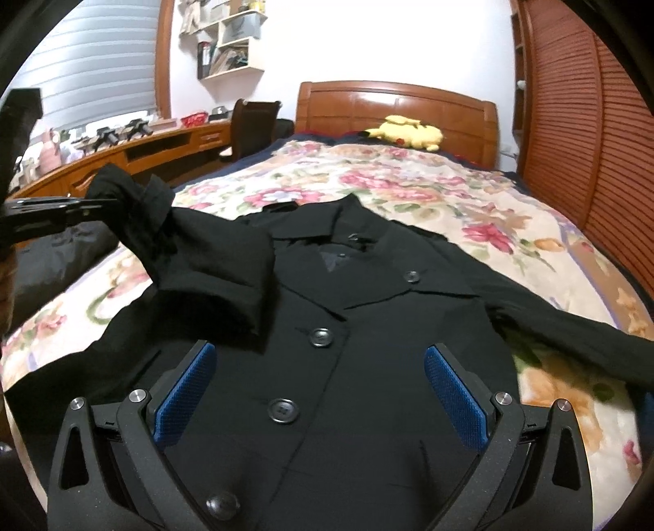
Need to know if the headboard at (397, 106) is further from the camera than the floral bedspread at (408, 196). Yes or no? Yes
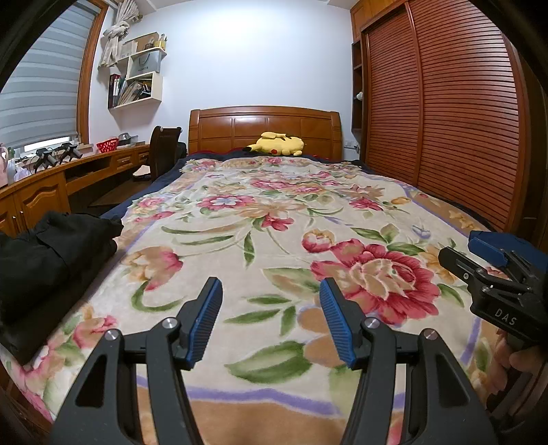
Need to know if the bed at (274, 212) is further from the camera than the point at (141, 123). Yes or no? No
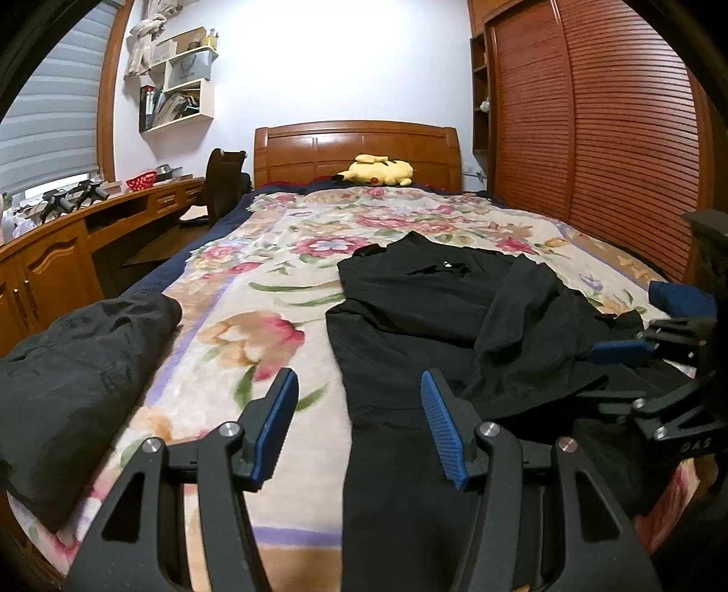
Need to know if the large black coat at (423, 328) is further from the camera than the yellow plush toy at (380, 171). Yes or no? No
